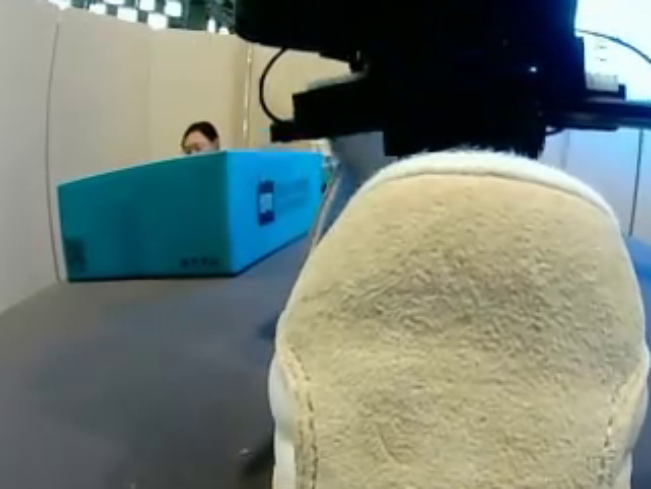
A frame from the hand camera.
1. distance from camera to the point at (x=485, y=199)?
7.3 centimeters
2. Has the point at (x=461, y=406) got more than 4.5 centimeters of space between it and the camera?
Yes
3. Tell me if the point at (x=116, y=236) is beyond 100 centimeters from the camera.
No
